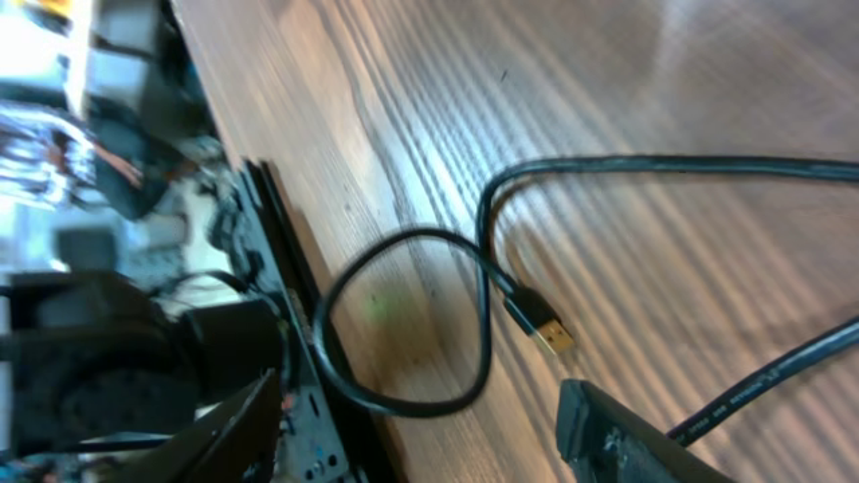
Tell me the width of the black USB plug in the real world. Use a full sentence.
The true width of the black USB plug is 1.4 centimetres.

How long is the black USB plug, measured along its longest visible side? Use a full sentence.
The longest visible dimension of the black USB plug is 3.1 centimetres.

